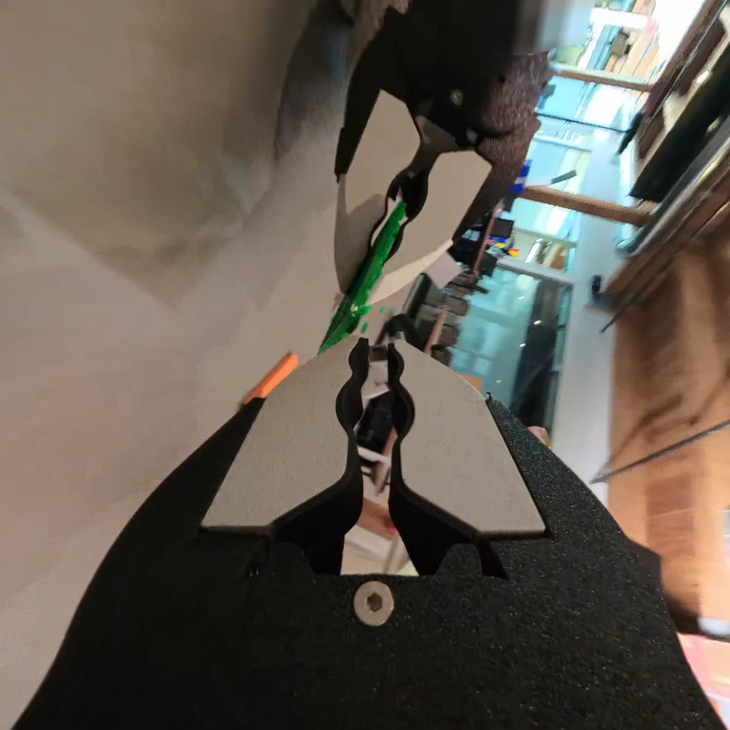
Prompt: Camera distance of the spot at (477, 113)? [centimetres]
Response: 16.1 centimetres

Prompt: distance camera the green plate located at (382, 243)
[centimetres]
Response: 15.2 centimetres

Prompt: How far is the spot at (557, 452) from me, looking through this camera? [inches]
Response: 158.7 inches

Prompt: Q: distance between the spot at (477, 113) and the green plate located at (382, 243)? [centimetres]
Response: 8.1 centimetres

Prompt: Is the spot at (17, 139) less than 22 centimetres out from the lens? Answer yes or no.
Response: yes

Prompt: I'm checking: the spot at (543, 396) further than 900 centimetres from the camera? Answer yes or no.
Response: no

